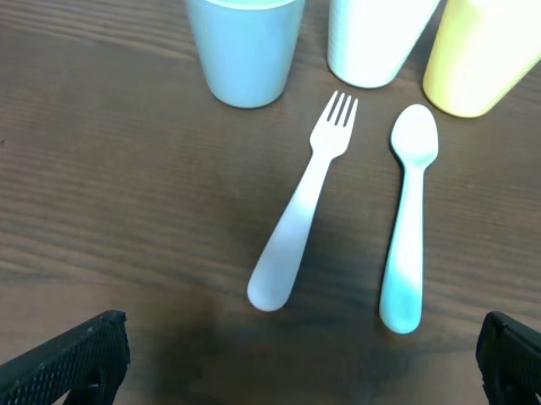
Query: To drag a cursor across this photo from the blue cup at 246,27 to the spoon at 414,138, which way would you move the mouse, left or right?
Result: Right.
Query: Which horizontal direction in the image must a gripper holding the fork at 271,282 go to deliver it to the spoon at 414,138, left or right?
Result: Right.
